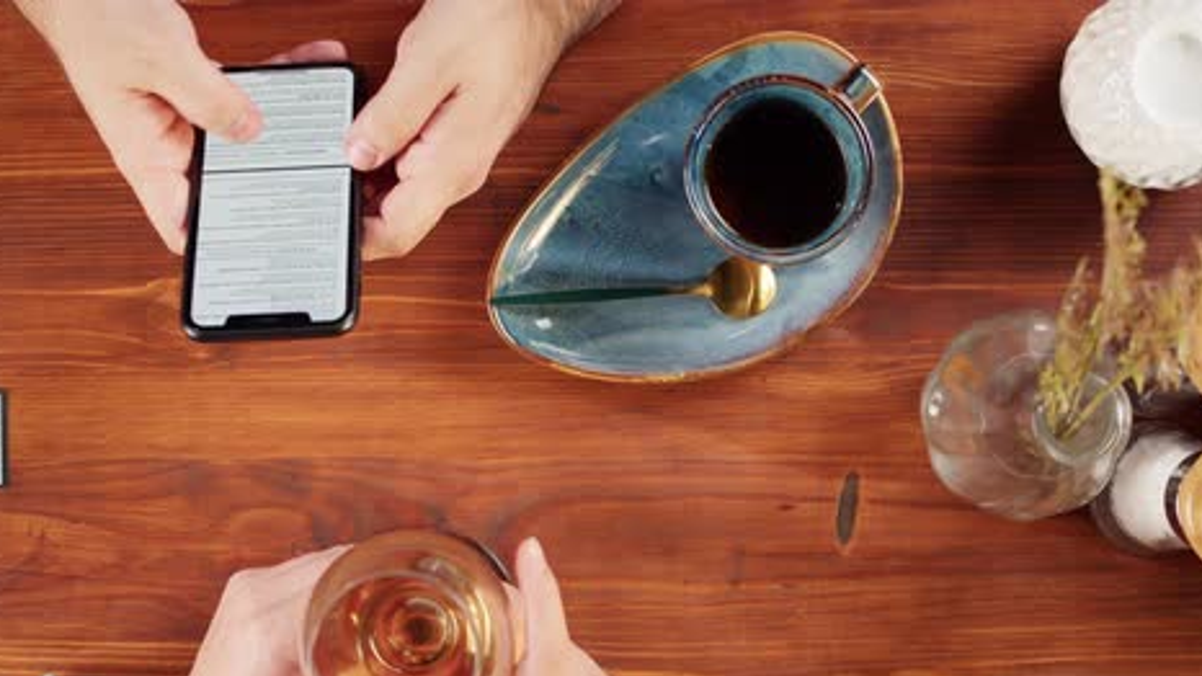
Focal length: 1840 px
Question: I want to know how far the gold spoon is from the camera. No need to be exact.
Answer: 980 millimetres

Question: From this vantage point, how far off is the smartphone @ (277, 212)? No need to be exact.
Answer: 935 millimetres

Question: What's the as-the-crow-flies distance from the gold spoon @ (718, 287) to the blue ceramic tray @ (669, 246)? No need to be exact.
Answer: 35 millimetres

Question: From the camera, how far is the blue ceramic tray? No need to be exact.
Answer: 985 millimetres

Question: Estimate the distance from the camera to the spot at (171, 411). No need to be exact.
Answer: 1015 millimetres

